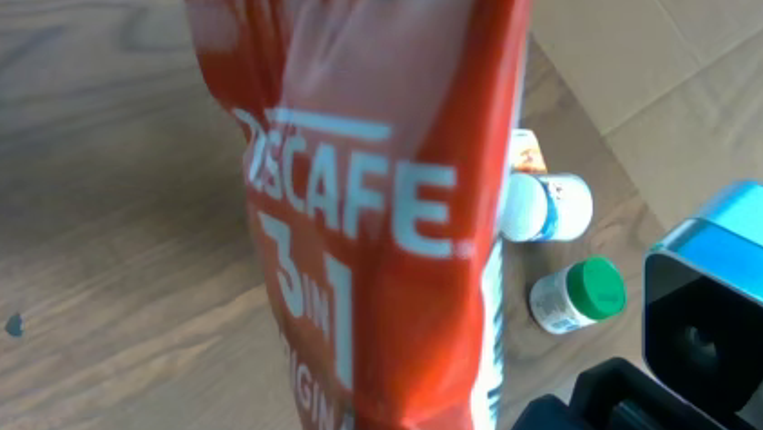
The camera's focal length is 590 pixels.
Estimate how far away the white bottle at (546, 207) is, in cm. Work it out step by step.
Real size ≈ 7.1 cm
Opposite edges: (546, 175), (546, 240)
Apparent size = 240 - 175 = 65 px
Distance from the camera = focal length * real size / apparent size = 590 * 7.1 / 65 = 64.4 cm
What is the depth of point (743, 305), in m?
0.095
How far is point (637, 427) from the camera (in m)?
0.147
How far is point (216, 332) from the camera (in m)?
0.470
